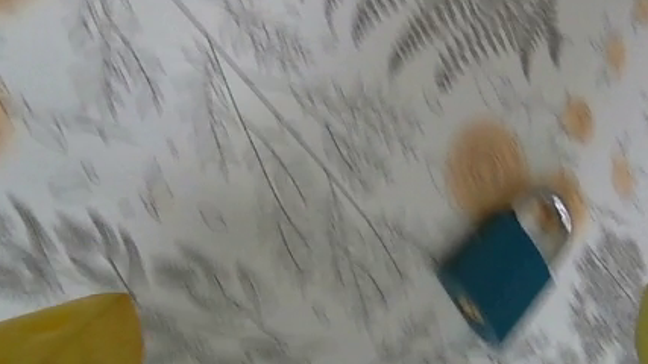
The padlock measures three centimetres across.
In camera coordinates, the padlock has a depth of twenty-one centimetres.
